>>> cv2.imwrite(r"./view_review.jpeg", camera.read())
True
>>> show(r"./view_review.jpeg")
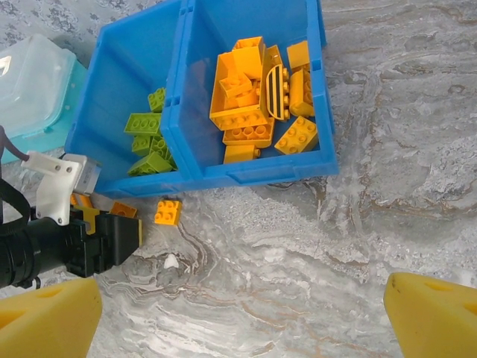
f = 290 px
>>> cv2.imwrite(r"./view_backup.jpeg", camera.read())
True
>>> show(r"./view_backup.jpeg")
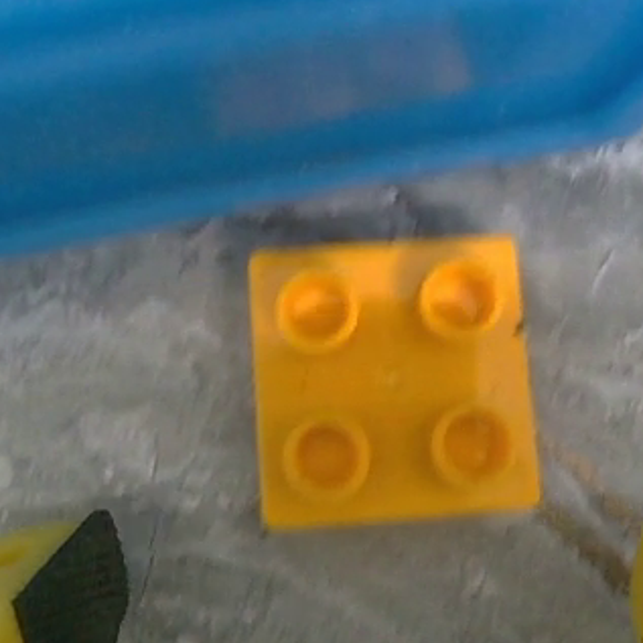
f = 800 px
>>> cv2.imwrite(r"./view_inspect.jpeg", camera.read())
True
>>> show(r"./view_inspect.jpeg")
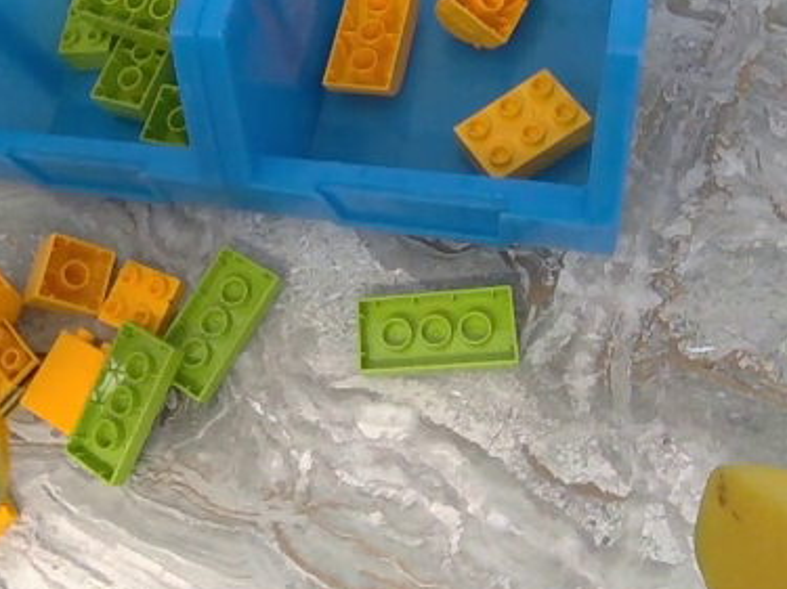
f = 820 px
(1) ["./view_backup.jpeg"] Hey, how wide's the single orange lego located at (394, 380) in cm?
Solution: 3.1
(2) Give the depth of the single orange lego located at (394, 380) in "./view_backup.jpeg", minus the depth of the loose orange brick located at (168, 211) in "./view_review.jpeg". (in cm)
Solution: -29.0
